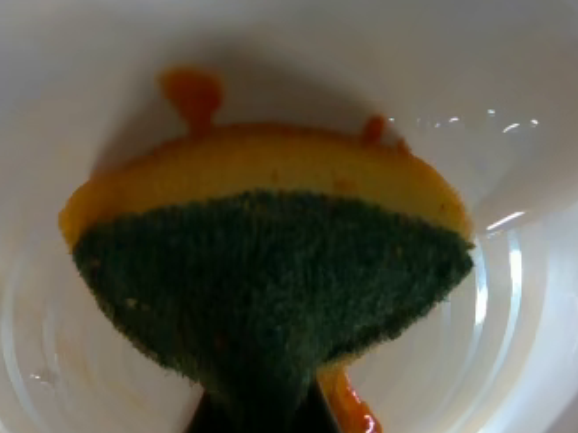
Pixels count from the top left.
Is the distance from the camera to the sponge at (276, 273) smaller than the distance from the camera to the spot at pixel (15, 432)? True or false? True.
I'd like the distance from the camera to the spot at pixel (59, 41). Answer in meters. 0.079m.
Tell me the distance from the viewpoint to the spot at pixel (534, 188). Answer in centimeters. 10.4cm.
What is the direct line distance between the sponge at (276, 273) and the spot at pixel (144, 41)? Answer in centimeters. 3.9cm.
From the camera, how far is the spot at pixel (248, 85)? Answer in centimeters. 8.7cm.
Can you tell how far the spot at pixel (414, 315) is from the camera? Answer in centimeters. 8.1cm.
